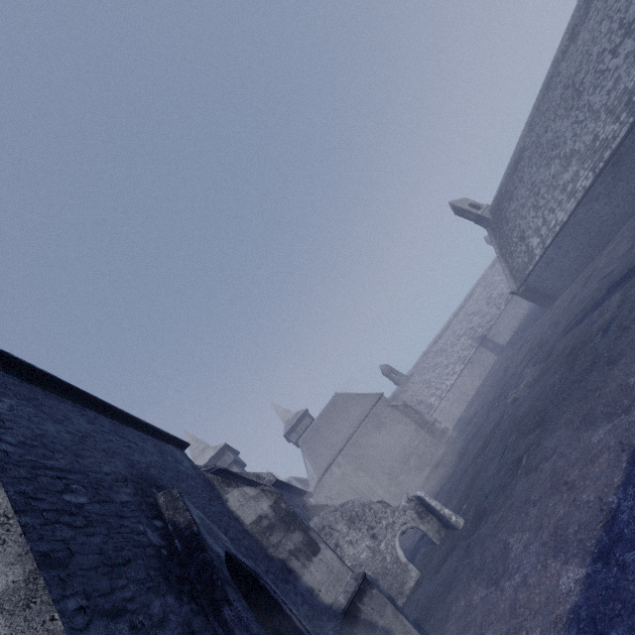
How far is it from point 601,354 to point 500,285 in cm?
4885

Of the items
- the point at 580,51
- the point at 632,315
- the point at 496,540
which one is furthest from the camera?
the point at 580,51

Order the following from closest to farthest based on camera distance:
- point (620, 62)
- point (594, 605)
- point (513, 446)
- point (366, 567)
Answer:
point (594, 605), point (513, 446), point (366, 567), point (620, 62)

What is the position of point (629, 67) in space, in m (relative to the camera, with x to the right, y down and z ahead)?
(16.09, -12.87, 16.38)

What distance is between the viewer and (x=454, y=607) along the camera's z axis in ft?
27.0

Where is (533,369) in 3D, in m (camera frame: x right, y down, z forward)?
(12.01, 2.90, 17.67)

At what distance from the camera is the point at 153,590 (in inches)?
118

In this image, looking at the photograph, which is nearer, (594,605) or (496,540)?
(594,605)

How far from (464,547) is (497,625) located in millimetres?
4624

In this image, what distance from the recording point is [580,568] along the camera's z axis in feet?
16.6

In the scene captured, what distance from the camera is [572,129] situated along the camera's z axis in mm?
20438

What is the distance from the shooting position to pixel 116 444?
16.9ft

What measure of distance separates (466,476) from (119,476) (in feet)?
55.2

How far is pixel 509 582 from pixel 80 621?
26.3 feet

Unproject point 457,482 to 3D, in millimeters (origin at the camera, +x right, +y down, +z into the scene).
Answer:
(7628, 8975, 17250)

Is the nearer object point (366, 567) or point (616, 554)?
point (616, 554)

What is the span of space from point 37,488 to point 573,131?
29141mm

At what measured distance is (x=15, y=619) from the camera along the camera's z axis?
96cm

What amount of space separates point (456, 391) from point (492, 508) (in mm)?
34953

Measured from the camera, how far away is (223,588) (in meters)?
3.53

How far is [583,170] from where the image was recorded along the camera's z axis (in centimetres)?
1989

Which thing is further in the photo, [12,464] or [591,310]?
[591,310]

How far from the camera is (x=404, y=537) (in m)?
22.0
